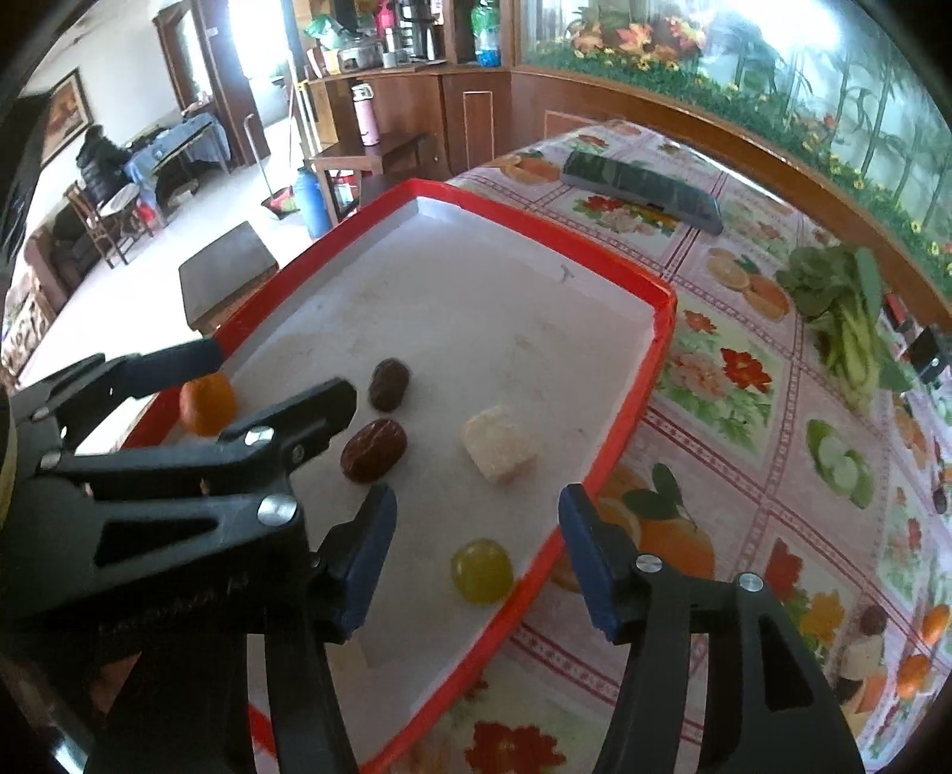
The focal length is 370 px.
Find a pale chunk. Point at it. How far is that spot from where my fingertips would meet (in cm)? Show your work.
Where the fingertips would meet: at (475, 498), depth ≈ 12.9 cm
Pale chunk: at (499, 444), depth ≈ 14.4 cm
Forward = object depth - fingertip depth = 14.4 - 12.9 = 1.5 cm
Right of the fingertips ≈ 0.9 cm
Down from the fingertips ≈ -1.8 cm
Straight-line distance = √(forward² + right² + down²) = √(1.5² + 0.9² + (-1.8)²) = 2.5 cm
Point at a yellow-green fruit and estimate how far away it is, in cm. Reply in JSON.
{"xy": [482, 570], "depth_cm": 12.3}
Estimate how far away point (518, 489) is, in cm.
15.4
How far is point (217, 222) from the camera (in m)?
1.821
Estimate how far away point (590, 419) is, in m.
0.170
